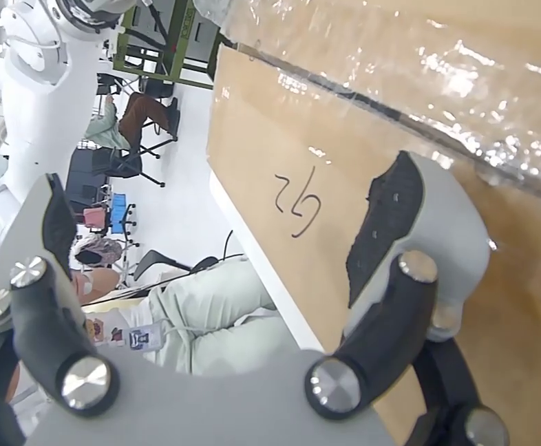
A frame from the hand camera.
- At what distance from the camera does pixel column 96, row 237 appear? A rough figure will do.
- 3609 millimeters.
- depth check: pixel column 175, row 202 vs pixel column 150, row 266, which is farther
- Pixel column 175, row 202.
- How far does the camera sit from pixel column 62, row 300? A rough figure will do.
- 73 millimeters.
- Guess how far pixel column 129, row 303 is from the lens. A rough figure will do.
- 1056 millimeters.
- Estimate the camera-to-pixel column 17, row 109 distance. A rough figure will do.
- 302 millimeters.
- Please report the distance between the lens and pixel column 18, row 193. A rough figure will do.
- 358 millimeters.
